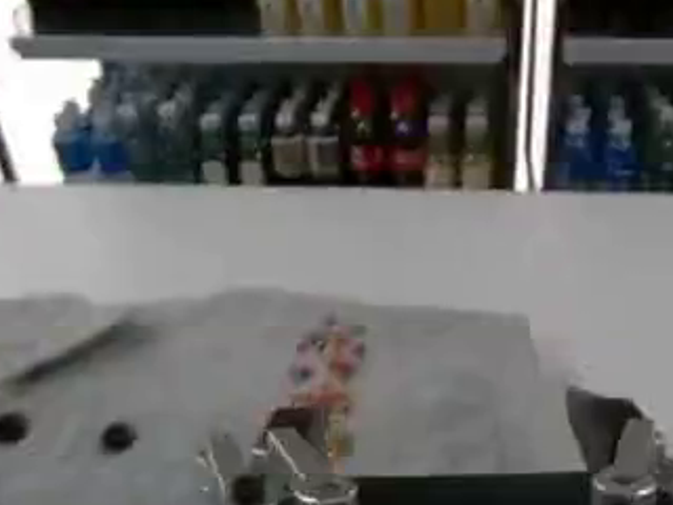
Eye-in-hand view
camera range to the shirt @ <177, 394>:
13 inches.
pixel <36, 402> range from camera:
13 inches.
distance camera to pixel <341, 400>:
13 inches.
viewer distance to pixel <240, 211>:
20 inches.
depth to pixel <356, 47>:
48 inches.
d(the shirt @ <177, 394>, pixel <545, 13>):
36 inches.
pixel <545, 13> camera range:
41 inches.
